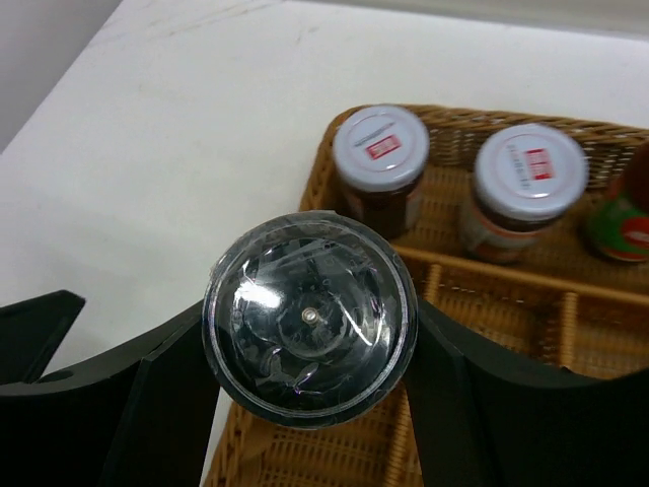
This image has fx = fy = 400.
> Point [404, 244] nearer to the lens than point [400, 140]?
No
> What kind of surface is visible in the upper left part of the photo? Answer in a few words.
a plain white surface
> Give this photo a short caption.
Gripper holding a clear round object
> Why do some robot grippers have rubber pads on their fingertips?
Rubber pads add friction, so the gripper can hold things without them slipping.
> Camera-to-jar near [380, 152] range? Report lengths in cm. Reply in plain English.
Roughly 25.7 centimetres.
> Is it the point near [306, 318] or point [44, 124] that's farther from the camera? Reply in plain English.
Point [44, 124] is more distant.
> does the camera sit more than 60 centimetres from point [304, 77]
No
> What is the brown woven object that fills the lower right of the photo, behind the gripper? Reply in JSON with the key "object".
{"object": "basket"}
